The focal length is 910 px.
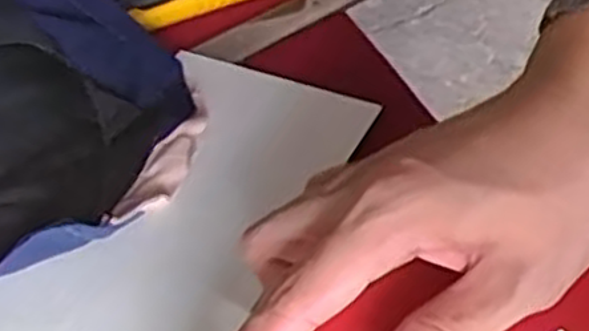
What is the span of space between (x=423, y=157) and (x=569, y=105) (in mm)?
49

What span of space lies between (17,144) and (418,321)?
0.195m

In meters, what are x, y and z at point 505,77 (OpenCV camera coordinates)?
(0.401, -0.166, 1.735)

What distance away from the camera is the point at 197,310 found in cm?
33.8

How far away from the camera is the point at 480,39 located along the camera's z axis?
1.756 meters

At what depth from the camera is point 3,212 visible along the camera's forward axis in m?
0.369

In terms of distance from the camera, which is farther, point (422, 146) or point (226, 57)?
point (226, 57)

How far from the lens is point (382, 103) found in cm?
42.4

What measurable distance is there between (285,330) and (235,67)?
19.4 centimetres

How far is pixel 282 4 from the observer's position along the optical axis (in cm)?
49.1

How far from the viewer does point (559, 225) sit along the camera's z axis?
0.278m

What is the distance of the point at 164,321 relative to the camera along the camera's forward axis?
0.336 meters

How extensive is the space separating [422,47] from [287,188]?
134.0cm

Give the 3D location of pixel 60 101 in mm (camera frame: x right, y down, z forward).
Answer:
(-104, -28, 401)

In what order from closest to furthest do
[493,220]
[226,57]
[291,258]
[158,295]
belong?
1. [493,220]
2. [291,258]
3. [158,295]
4. [226,57]

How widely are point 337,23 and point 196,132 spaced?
0.113m

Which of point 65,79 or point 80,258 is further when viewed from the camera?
point 65,79

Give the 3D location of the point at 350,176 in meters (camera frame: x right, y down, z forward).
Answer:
(0.019, 0.004, 0.314)

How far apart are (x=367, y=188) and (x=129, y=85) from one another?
6.54 inches

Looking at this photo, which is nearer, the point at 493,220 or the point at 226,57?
the point at 493,220

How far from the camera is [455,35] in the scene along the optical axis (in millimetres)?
1736

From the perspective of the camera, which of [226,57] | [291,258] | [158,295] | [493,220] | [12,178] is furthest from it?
[226,57]

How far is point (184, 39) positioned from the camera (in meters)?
0.476
